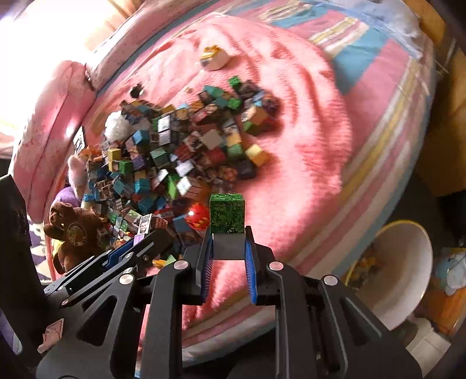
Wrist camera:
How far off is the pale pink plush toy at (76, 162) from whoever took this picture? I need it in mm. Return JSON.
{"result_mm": 333}

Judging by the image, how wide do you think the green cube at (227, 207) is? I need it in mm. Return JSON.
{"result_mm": 21}

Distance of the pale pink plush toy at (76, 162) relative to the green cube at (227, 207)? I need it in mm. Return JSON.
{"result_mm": 459}

